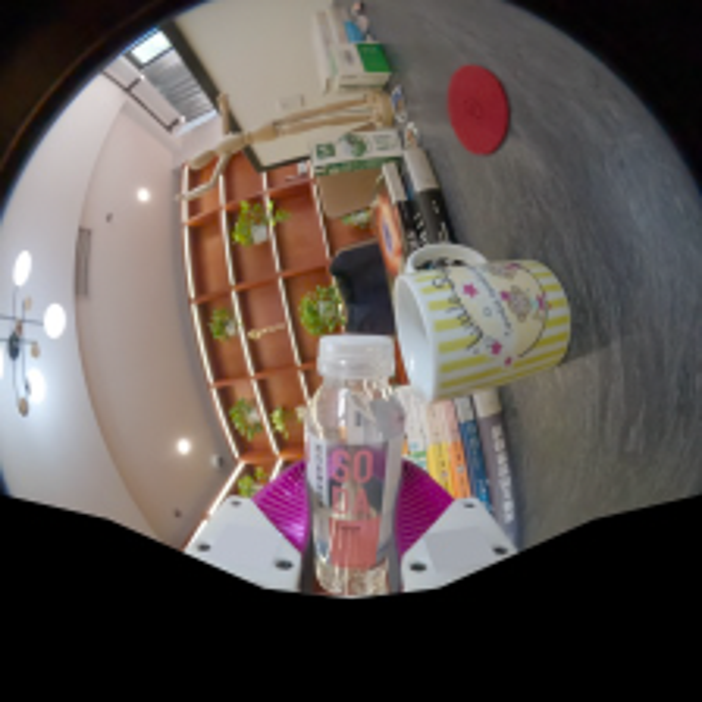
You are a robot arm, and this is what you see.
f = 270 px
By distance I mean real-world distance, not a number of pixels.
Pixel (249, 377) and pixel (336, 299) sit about 1.07 meters from each other.
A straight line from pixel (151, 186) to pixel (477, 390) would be 3.07 meters long.
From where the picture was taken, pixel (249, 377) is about 2.39 meters away.
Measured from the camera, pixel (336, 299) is 2.23 meters away.
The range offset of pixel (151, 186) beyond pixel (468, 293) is 1.61 meters.
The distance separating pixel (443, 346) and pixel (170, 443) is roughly 2.40 meters.
